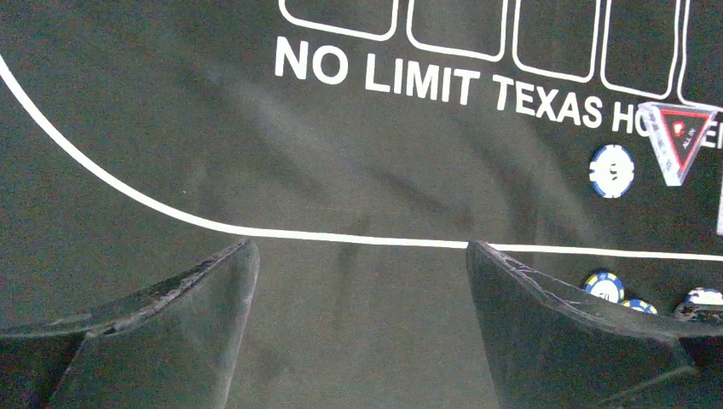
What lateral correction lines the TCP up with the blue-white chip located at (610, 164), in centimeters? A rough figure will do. Looks like 19 centimeters right.
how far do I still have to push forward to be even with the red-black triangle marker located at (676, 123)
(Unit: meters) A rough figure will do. The red-black triangle marker located at (676, 123) is 0.15 meters ahead.
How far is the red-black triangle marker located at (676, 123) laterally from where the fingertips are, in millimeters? Estimate: 246 millimeters right.
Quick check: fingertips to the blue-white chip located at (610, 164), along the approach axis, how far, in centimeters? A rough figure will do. I'd say 12 centimeters.
